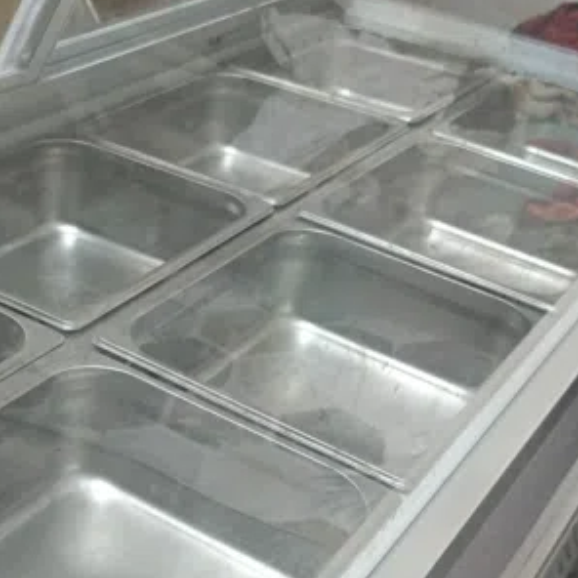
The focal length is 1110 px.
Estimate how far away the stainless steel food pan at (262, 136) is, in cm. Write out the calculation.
Opposite edges: (92, 134), (395, 126)
Actual size ≈ 35.2 cm
Size in the image = √((395 - 92)² + (134 - 126)²) = 303 px
Distance = focal length · actual size / size in the image = 1110 · 35.2 / 303 = 129.0 cm
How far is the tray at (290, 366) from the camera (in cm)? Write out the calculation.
Opposite edges: (100, 345), (535, 317)
Actual size ≈ 37.1 cm
Size in the image = √((535 - 100)² + (345 - 317)²) = 436 px
Distance = focal length · actual size / size in the image = 1110 · 37.1 / 436 = 94.5 cm
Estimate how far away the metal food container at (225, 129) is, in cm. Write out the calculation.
Opposite edges: (92, 133), (393, 125)
Actual size ≈ 34.9 cm
Size in the image = √((393 - 92)² + (133 - 125)²) = 301 px
Distance = focal length · actual size / size in the image = 1110 · 34.9 / 301 = 128.7 cm
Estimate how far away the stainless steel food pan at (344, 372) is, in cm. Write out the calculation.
Opposite edges: (101, 345), (535, 318)
Actual size ≈ 37.0 cm
Size in the image = √((535 - 101)² + (345 - 318)²) = 435 px
Distance = focal length · actual size / size in the image = 1110 · 37.0 / 435 = 94.4 cm
